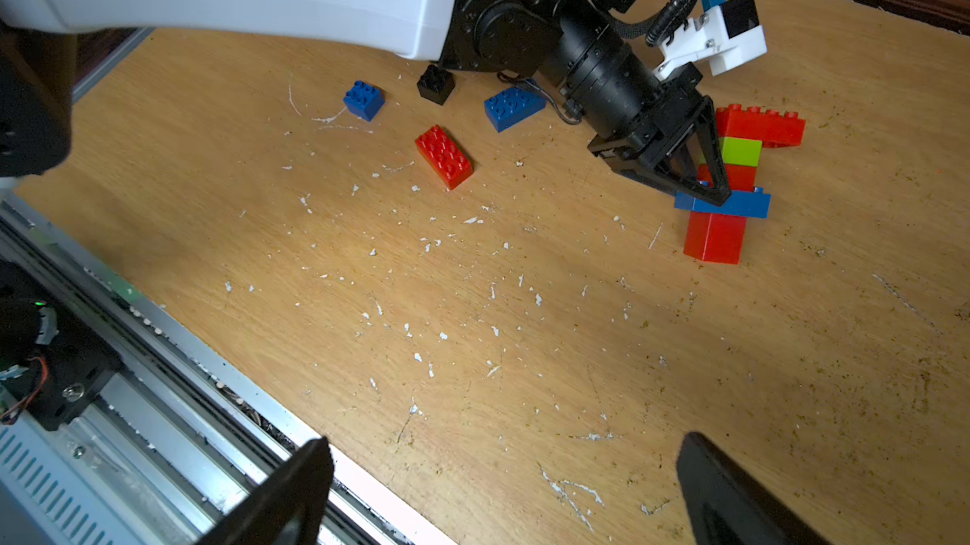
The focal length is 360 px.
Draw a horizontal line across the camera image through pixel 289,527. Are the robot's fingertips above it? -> Yes.
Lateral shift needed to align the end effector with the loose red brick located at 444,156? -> Left by 5.8 cm.
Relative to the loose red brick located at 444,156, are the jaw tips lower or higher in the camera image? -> Lower.
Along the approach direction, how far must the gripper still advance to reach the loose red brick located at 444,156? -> 32.3 cm.
